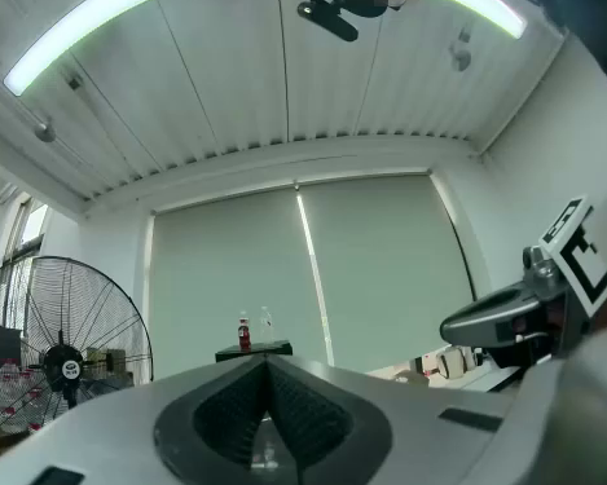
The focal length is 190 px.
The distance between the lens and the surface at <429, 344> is 64.7 inches.
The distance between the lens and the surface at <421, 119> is 80.5 inches.
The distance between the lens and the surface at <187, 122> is 58.0 inches.
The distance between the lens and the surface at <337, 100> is 67.2 inches.
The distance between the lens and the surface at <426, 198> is 88.7 inches.
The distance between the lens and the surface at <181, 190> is 76.2 inches.
